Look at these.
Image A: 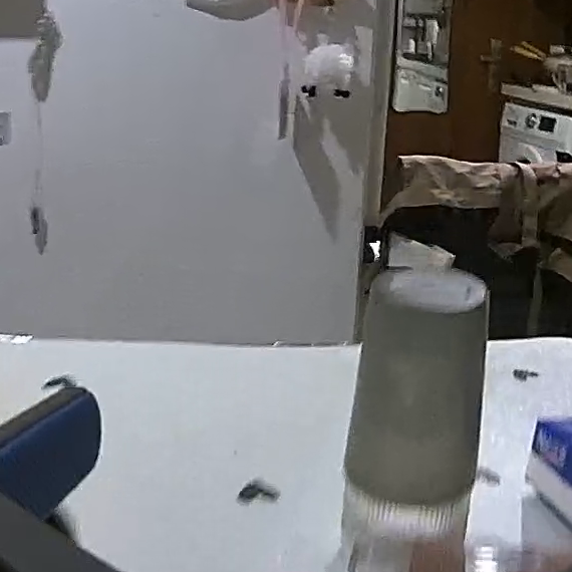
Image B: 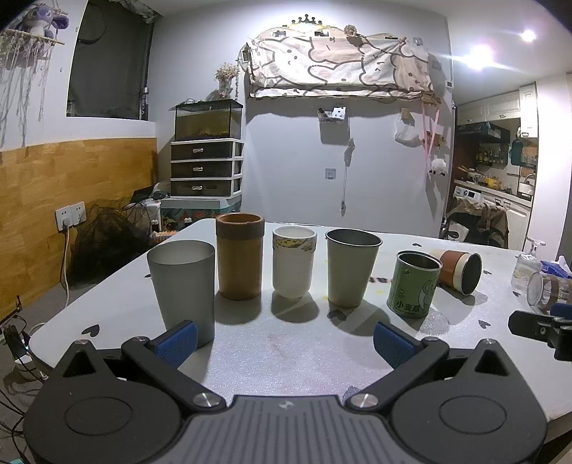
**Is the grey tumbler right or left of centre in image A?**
Right.

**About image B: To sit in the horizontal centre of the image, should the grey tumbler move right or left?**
Right.

